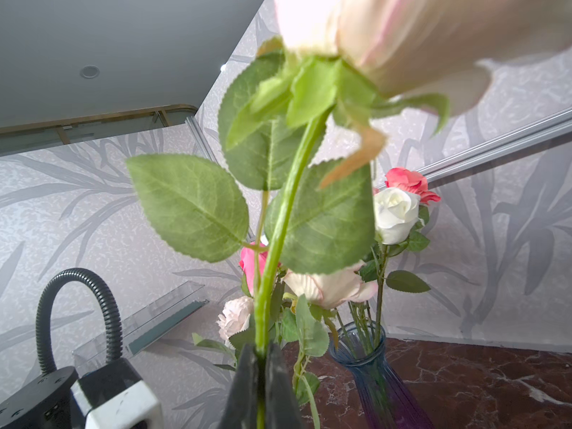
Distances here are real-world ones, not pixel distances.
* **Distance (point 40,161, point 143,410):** 843 mm
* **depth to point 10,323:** 509 mm
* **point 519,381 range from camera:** 498 mm
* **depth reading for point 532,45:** 54 mm
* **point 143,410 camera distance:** 124 mm
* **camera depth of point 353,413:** 572 mm
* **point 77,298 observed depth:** 607 mm
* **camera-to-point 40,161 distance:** 621 mm
